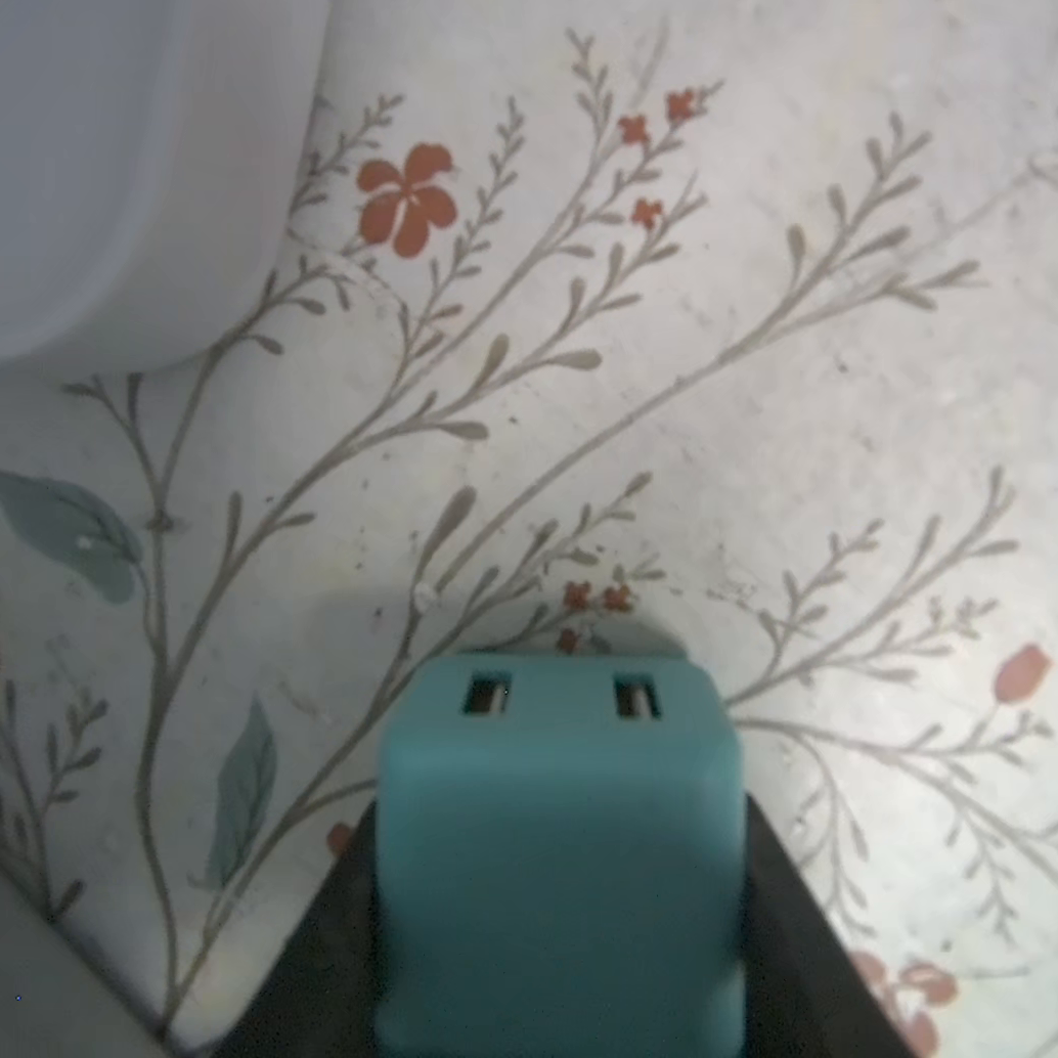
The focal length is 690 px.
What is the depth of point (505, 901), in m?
0.073
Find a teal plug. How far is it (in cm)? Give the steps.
Location: (558, 769)
Edge pixels: (377, 856), (745, 856)
Apparent size = 745 - 377 = 368 px
Real size ≈ 3.9 cm
Distance from the camera = focal length × real size / apparent size = 690 × 3.9 / 368 = 7.3 cm
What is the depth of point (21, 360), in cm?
7.4
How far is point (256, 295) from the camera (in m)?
0.095
